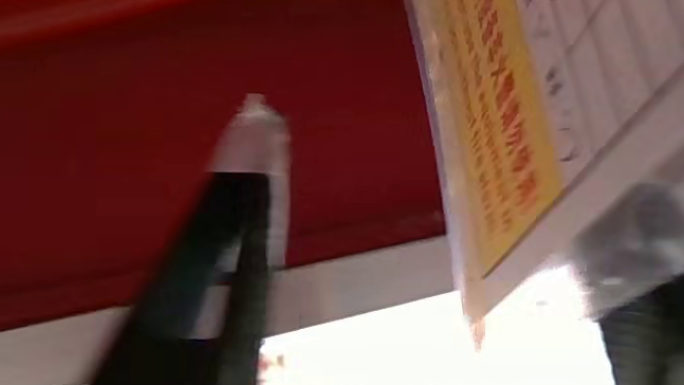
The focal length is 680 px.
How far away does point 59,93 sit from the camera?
0.250 metres

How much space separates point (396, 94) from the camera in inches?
10.83

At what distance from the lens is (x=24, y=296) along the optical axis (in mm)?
228

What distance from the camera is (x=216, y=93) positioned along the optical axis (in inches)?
10.30

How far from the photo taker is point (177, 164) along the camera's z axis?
25.1cm

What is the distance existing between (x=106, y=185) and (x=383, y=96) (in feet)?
0.361

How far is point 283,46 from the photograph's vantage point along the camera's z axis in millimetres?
272

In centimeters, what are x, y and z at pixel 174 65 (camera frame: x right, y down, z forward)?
(-6.4, -4.9, 26.1)

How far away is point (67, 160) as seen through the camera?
244mm

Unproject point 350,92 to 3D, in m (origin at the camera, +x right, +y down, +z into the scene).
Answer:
(0.003, -0.040, 0.272)

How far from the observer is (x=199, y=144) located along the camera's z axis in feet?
0.836

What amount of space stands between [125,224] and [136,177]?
0.018 meters

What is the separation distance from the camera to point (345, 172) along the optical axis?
0.859 ft

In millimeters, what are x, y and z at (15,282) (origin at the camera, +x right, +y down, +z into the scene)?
(-107, 29, 229)
